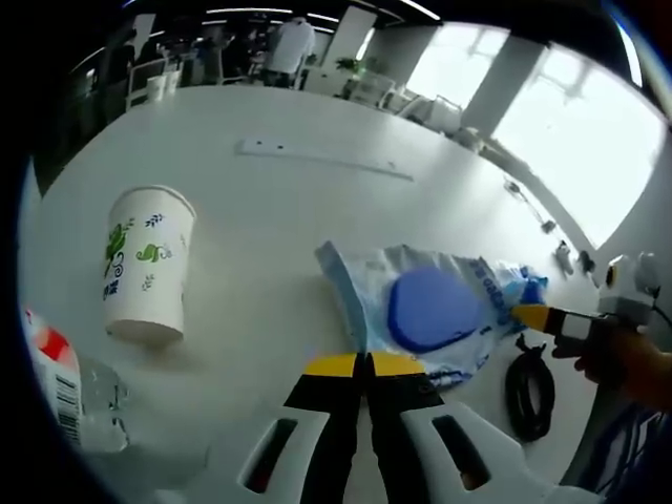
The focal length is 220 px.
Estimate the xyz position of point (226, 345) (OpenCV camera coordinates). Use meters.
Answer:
(-0.082, 0.055, 0.114)

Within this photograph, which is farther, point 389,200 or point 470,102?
point 470,102

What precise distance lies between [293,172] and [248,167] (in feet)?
0.191

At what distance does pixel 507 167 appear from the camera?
1837 millimetres

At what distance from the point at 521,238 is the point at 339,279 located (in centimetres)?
50.8

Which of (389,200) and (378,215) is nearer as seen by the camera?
(378,215)

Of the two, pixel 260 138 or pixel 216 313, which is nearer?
pixel 216 313

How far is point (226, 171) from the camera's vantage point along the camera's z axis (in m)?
0.215

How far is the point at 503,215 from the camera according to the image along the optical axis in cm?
47.9

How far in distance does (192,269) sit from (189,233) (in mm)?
35

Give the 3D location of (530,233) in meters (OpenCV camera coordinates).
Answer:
(0.519, -0.074, 0.517)

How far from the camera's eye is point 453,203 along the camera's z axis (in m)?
0.375

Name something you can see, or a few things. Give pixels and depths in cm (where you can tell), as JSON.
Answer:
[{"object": "coiled black cable", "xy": [531, 389]}, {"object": "clear bottle", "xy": [68, 404]}, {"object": "long white strip", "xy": [320, 160], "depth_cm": 29.9}, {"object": "printed paper cup", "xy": [147, 263]}, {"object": "white table", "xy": [273, 210], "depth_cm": 20.2}, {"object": "soft wipes pack", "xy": [436, 310], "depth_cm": 17.4}]

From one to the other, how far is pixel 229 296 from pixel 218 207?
9.7 cm

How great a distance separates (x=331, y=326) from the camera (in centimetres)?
15.1

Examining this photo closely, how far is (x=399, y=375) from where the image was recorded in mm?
85

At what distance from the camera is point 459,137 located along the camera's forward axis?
1.751 metres

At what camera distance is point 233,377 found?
4.09 inches
